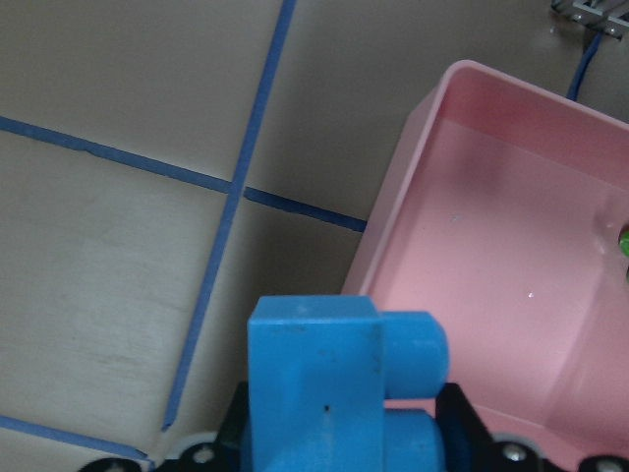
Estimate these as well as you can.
Out of the blue block near (314, 384) and pixel (463, 256), the one further from the camera is pixel (463, 256).
The estimated depth of pixel (167, 421) from the camera is 0.387m.
As the crow flies, pixel (266, 216) to the blue block near (314, 384) is 0.262m.
Of pixel (372, 376) and pixel (465, 54), the shallower in depth is pixel (372, 376).
The z-distance from the camera to pixel (74, 37) is 0.351m.
Judging by eye, pixel (182, 206) is 0.369m from the camera.
The camera's distance to pixel (266, 216) comes out to 0.375m.
